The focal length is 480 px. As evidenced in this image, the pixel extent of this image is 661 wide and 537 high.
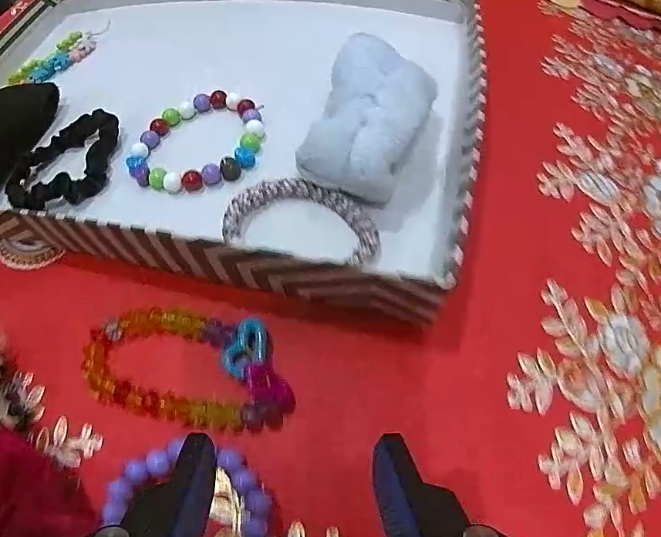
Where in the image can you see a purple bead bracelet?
(252, 522)

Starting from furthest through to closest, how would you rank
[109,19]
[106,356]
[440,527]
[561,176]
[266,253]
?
[109,19] → [561,176] → [106,356] → [266,253] → [440,527]

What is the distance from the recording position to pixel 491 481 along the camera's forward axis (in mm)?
153

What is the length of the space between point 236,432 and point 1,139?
0.680 feet

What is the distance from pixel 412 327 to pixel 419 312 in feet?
0.052

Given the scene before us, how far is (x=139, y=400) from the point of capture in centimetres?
16.4

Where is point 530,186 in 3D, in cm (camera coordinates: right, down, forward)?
(9.8, -4.2, 21.8)

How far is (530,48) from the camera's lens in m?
0.279

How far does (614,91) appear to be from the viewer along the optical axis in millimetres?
261

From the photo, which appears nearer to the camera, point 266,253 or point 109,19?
point 266,253

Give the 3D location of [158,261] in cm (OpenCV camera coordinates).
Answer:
(-7.0, -0.4, 18.6)

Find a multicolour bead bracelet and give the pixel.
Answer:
(197, 137)

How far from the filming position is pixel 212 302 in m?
0.188

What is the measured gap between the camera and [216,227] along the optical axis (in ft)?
0.665

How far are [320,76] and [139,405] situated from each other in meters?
0.194

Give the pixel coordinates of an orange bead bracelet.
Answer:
(173, 373)

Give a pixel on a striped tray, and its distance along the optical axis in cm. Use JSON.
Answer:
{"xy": [204, 250], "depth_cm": 16.4}

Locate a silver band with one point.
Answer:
(304, 211)

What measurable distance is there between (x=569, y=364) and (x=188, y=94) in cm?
23.6

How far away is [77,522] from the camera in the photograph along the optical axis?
130mm

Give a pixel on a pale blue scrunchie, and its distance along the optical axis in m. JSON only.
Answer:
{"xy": [371, 126], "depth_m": 0.181}

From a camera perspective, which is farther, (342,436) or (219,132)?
(219,132)

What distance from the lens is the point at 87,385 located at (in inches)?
6.69
